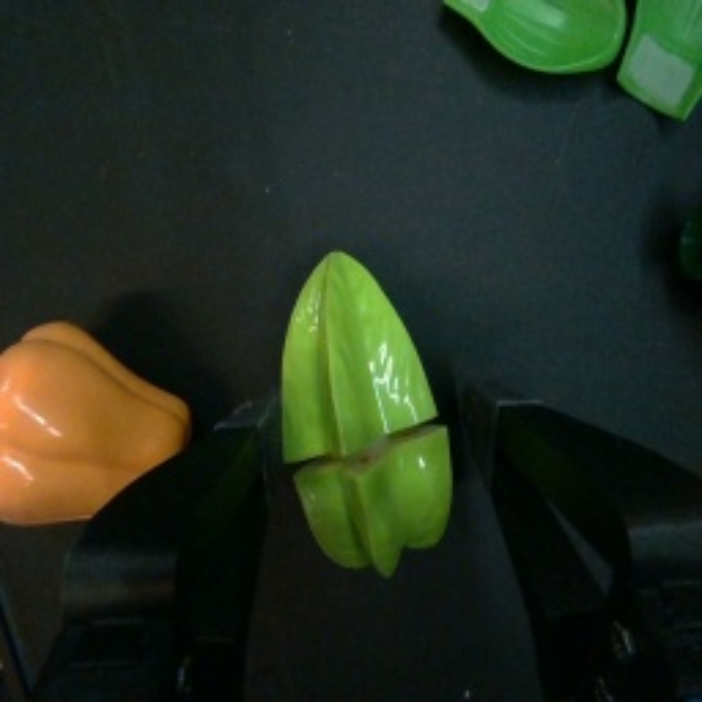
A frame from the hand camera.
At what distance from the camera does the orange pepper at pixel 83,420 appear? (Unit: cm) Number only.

13.6

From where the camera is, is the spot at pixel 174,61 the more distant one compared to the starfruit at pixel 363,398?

Yes

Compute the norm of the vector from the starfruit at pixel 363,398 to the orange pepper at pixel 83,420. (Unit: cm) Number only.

9.0

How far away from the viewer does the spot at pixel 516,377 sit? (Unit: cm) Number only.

15.9

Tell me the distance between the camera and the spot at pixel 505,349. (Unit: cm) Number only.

15.8

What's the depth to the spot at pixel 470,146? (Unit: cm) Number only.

15.2

